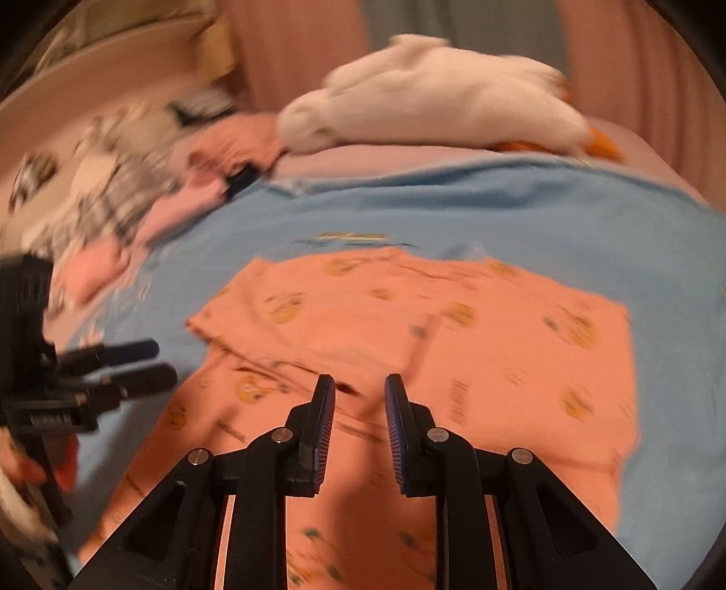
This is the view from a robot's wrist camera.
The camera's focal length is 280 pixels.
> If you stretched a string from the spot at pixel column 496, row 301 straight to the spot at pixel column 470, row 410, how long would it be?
About 0.101 m
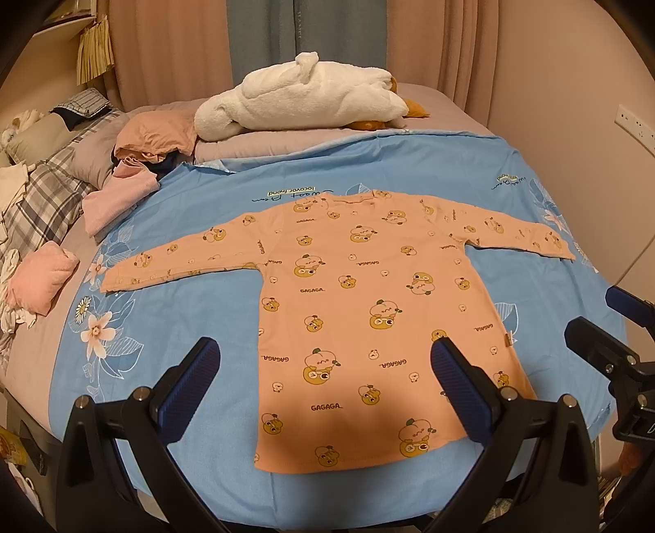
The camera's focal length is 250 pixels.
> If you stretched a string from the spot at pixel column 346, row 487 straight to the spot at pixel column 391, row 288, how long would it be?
About 0.271 m
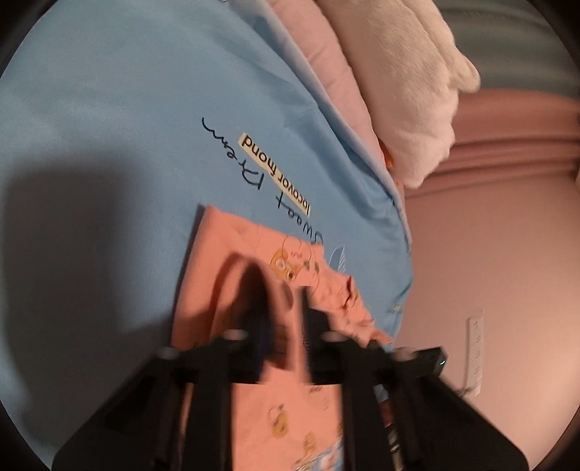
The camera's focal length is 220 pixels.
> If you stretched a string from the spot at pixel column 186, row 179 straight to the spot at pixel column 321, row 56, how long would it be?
About 0.215 m
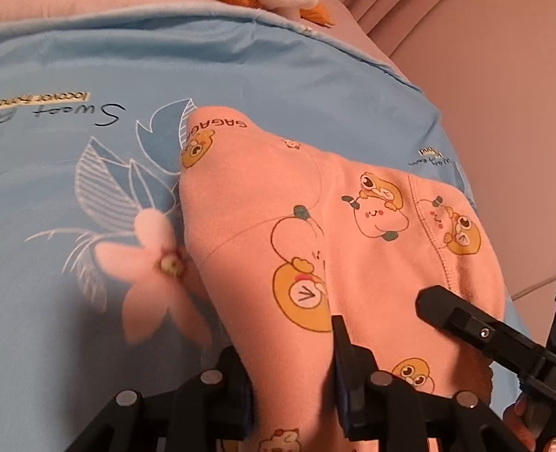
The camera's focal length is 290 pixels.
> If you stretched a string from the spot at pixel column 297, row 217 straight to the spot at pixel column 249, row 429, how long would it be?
About 0.078 m
